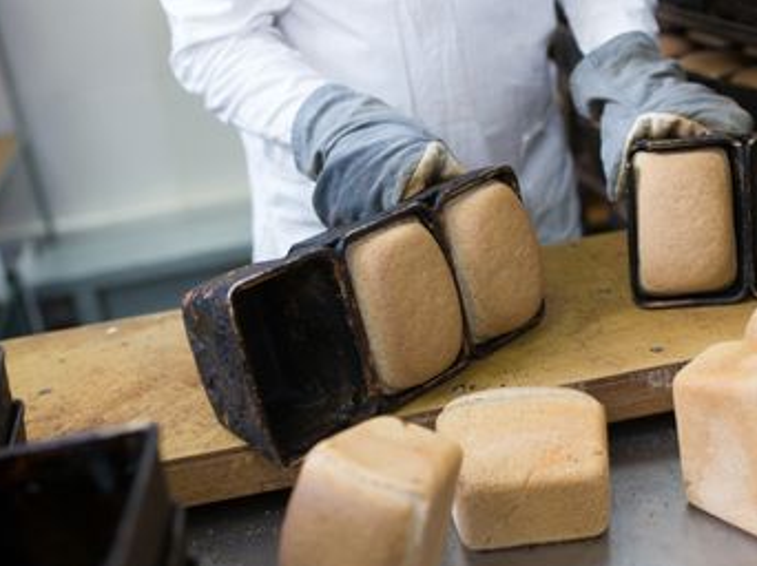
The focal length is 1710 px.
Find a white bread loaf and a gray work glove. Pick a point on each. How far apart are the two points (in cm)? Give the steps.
White bread loaf: pixel (368, 536), depth ≈ 133.1 cm
Gray work glove: pixel (645, 102), depth ≈ 178.3 cm
Gap across the image ≈ 48.1 cm
Depth gap = 178.3 − 133.1 = 45.2 cm
Total distance = √(gap across the image² + depth gap²) = √(48.1² + 45.2²) = 66.0 cm
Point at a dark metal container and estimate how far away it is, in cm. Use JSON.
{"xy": [310, 332], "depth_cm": 156.8}
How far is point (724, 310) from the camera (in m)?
1.690
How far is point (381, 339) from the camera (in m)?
1.555
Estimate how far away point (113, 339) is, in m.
1.818
